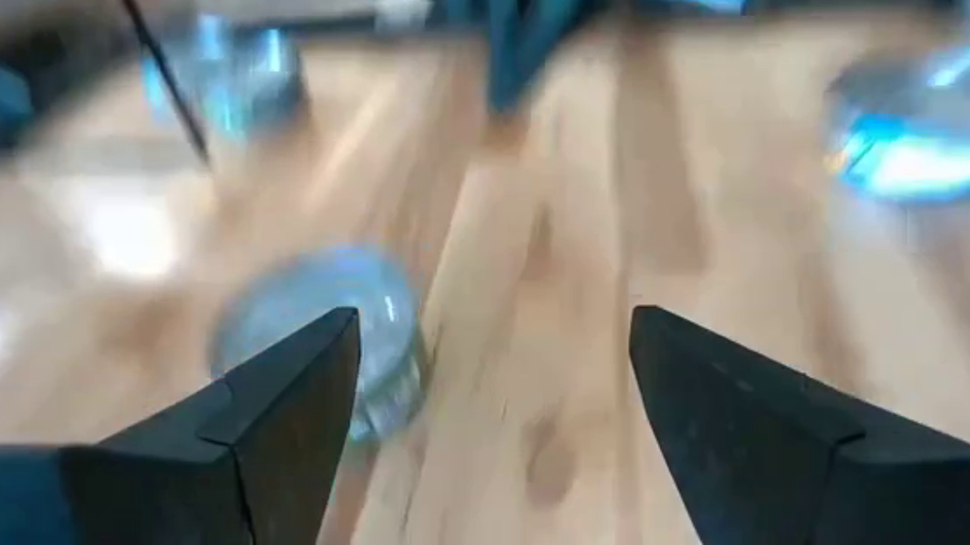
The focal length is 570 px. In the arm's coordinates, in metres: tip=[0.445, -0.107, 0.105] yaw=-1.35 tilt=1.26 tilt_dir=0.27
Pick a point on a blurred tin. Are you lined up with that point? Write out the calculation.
Blurred tin: pixel (305, 293)
Where the gripper would land, going straight down: below the image
Gap right in the image ≈ -0.082 m
Gap up in the image ≈ 0.094 m
Image right, in the arm's axes = (cos(yaw), sin(yaw)) = (cos(-1.35), sin(-1.35)) = (0.219, -0.976)
Image up, in the arm's axes = (-sin(yaw), cos(yaw)) = (0.976, 0.219)
Move = gap right · image right + gap up · image up = -0.082 · (0.219, -0.976) + 0.094 · (0.976, 0.219) = (0.074, 0.101) m
New position = tip + move = (0.445, -0.107) + (0.074, 0.101) = (0.519, -0.006) m
Length of the move = √(0.074² + 0.101²) = 0.125 m
Lined up (within 0.02 m)? 0.125 ≥ 0.02, so no
